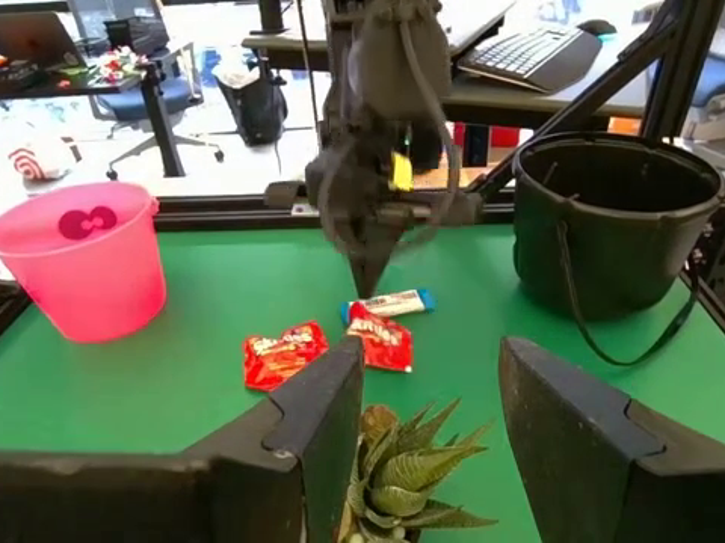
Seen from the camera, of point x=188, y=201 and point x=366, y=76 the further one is point x=188, y=201.
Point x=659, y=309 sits 18.7 inches from the camera.
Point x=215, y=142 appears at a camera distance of 123.5 inches.
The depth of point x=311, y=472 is 2.7 inches.
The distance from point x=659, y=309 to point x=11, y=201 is 126.3 inches.
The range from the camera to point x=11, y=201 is 107.3 inches.
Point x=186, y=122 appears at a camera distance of 130.6 inches.
